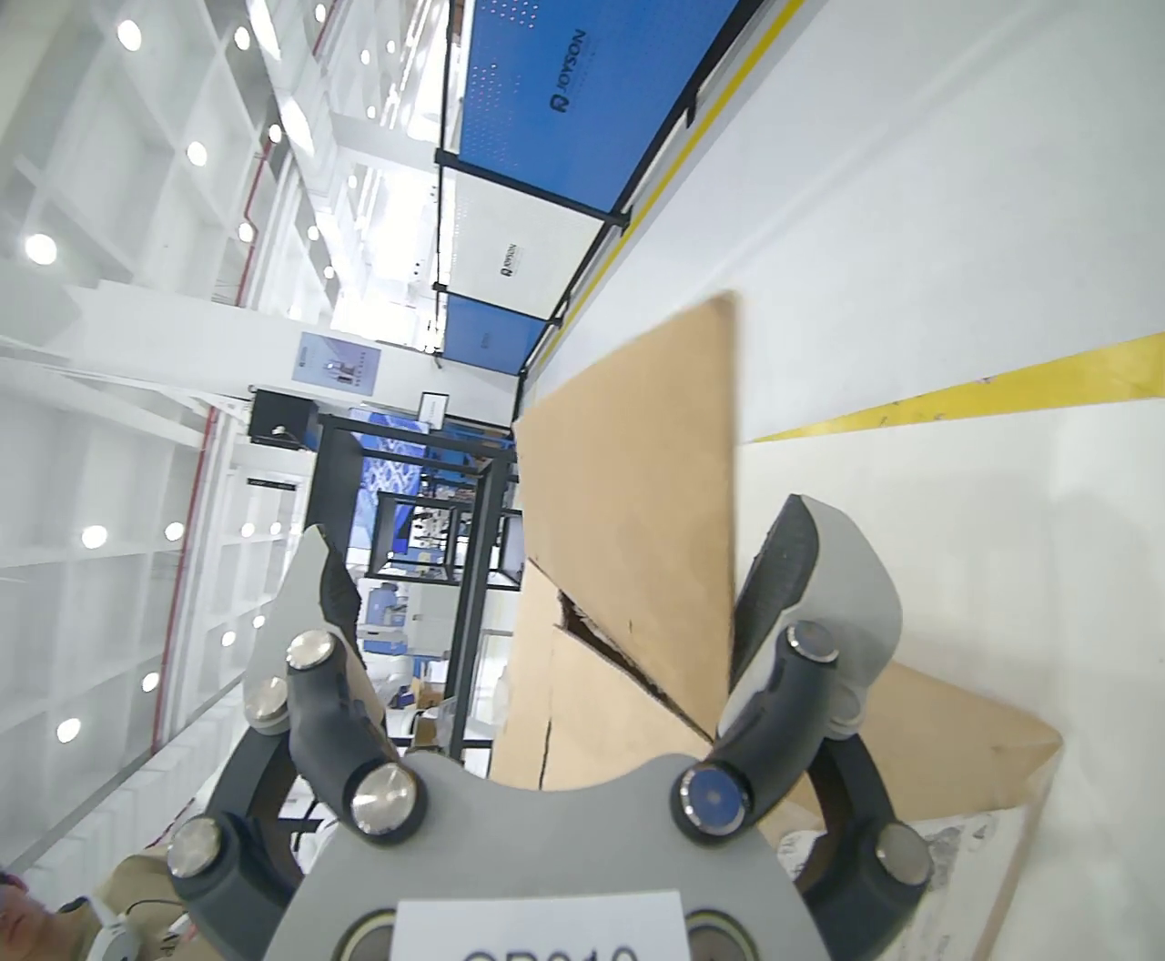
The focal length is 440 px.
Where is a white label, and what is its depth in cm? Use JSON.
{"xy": [616, 925], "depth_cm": 4.5}
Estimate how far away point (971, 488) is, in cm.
19.5
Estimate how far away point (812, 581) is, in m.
0.08
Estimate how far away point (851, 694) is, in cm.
7.2
